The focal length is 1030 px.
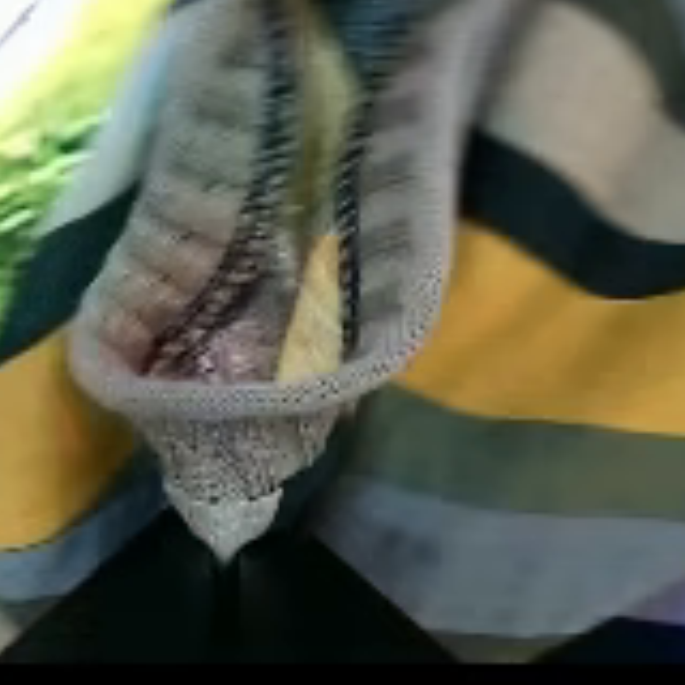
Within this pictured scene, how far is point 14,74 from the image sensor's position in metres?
0.153

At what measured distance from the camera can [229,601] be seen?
0.107 meters

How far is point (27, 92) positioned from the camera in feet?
0.508

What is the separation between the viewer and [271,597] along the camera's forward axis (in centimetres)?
10.6
